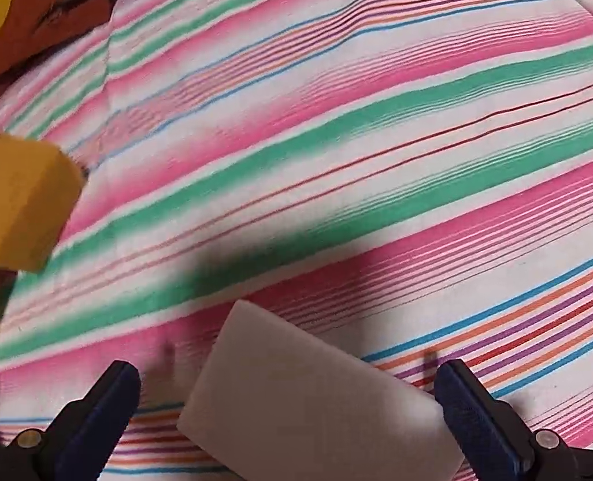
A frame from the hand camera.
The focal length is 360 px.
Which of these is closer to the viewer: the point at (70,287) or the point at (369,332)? the point at (369,332)
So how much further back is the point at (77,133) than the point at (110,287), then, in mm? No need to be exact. approximately 45 mm
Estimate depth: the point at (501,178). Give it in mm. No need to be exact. approximately 130 mm
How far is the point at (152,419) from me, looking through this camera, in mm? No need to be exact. approximately 144 mm
